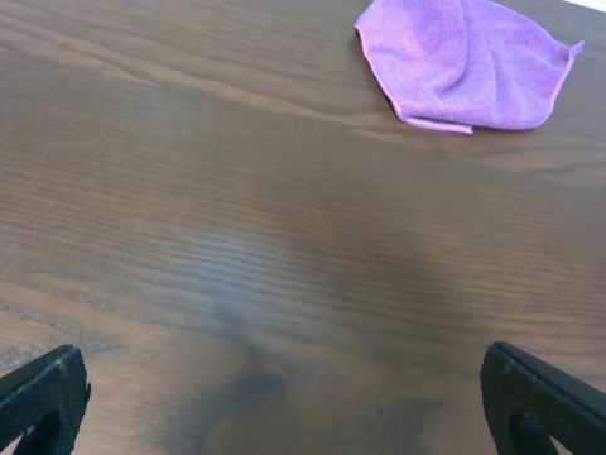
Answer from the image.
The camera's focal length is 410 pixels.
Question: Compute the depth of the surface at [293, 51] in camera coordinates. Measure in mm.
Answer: Roughly 342 mm.

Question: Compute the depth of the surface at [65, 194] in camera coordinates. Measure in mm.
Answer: Roughly 217 mm.

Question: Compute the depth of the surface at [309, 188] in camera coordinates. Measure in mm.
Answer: Roughly 263 mm.

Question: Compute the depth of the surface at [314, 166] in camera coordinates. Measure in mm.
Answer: Roughly 275 mm.

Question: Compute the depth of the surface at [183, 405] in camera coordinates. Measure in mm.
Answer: Roughly 177 mm.

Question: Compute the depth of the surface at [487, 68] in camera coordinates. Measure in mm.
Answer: Roughly 356 mm.

